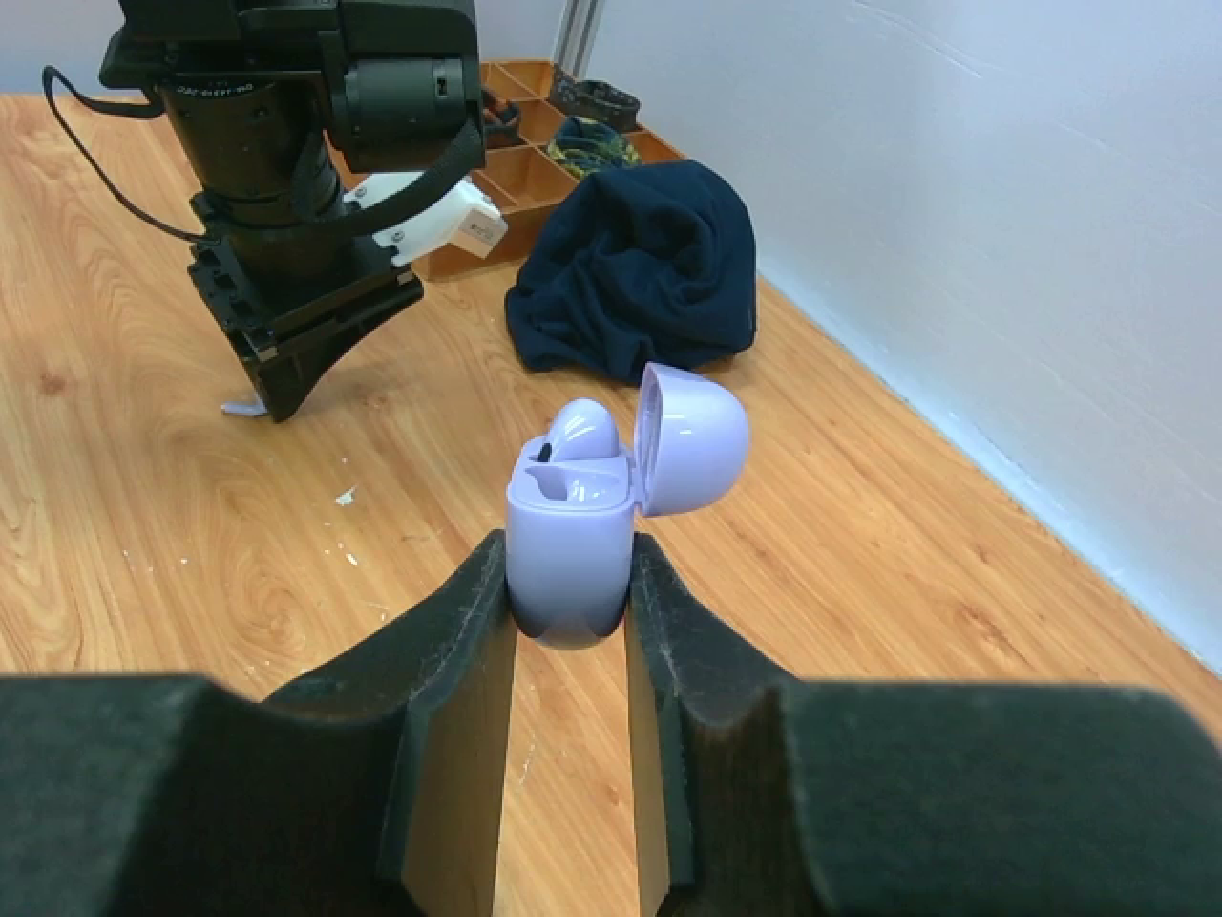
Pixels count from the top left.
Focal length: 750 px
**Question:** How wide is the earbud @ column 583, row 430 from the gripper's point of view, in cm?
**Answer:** Probably around 1.2 cm.

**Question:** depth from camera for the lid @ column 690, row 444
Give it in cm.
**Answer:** About 11.2 cm from the camera.

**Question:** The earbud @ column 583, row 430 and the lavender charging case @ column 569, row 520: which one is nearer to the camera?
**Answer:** The lavender charging case.

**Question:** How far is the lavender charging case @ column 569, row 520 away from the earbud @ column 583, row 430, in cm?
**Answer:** Close to 3.0 cm.

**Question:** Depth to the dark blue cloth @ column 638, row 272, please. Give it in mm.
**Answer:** Roughly 535 mm.

